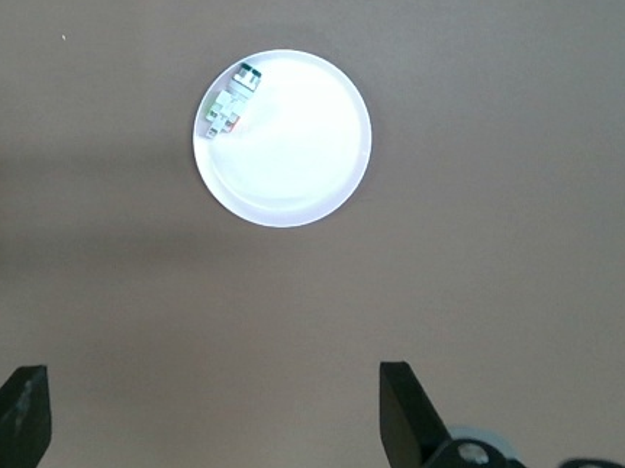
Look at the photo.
Going by the hand-eye camera, the hand must shift toward the small white plate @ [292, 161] up.
Along the gripper's pointing direction, the small white plate lies ahead of the fingertips by 439 mm.
For the fingers to line up with the small white plate, the hand should shift 58 mm right.
